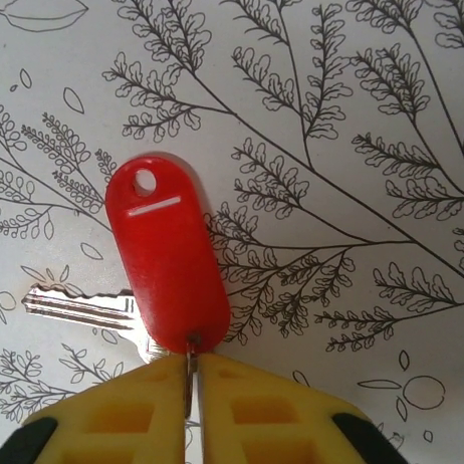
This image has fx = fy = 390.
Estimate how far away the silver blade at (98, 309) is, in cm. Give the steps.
True size ≈ 3.1 cm
Edges: (35, 284), (142, 327)
Size in pixels = √((142 − 35)² + (327 − 284)²) = 115 px
Depth = focal length × true size / size in pixels = 390 × 3.1 / 115 = 10.5 cm
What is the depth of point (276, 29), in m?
0.081
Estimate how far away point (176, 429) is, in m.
0.060
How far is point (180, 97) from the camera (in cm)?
8.7
